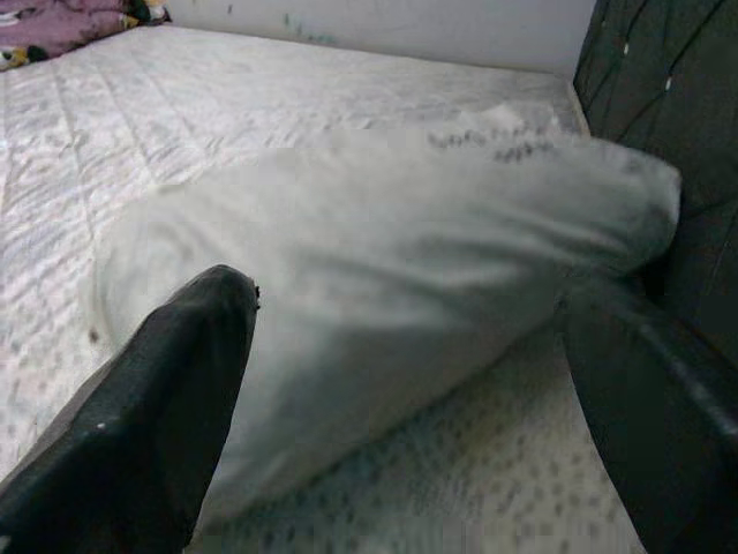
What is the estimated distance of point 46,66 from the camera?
44.54 inches

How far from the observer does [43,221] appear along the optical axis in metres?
0.62

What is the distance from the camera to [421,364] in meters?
0.35

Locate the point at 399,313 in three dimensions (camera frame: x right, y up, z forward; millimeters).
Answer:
(21, -30, 334)

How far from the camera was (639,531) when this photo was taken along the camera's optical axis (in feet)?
0.24

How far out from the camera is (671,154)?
22.54 inches

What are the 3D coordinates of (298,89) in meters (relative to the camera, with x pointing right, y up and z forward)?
(-0.168, 0.423, 1.097)

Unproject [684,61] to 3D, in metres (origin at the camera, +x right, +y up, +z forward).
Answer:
(0.393, 0.261, 0.589)

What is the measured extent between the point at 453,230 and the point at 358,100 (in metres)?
0.77

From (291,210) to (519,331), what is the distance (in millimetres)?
227

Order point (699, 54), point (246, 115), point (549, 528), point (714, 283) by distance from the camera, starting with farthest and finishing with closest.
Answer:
point (246, 115) > point (699, 54) > point (714, 283) > point (549, 528)

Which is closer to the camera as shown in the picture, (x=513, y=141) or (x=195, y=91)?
(x=513, y=141)

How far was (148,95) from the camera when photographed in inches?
39.86

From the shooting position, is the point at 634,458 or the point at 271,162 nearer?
the point at 634,458

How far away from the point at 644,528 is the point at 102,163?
2.826ft

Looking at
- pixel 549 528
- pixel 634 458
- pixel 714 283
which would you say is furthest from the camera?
pixel 714 283

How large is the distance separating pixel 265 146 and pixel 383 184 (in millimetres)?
503

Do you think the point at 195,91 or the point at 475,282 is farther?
the point at 195,91

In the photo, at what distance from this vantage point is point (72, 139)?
823 millimetres

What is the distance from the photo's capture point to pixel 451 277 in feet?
1.19

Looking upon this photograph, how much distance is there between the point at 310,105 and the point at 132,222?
672 mm

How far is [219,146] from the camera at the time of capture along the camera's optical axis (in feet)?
2.73

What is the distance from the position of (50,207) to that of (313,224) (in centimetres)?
49.0
